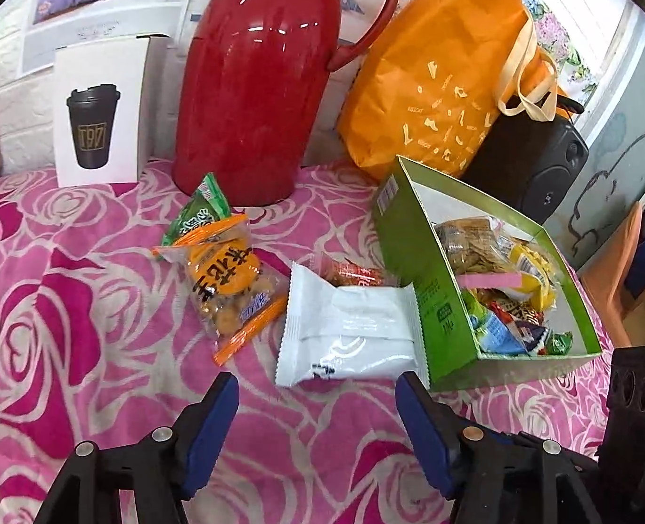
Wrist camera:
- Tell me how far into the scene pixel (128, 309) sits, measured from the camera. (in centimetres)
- The camera is separated from pixel (128, 309) by 14.8 centimetres.
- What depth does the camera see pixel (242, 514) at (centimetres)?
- Pixel (242, 514) sits 9.6 centimetres from the camera.
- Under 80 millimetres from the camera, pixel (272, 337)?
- No.
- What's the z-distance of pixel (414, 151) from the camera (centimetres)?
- Pixel (414, 151) is at a depth of 30.7 centimetres.
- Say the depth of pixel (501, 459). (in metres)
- The camera is separated from pixel (501, 459) by 0.054 metres.
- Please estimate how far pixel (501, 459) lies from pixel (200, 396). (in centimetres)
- The direct distance between pixel (501, 459) and pixel (200, 396) works out to 14.1 centimetres.
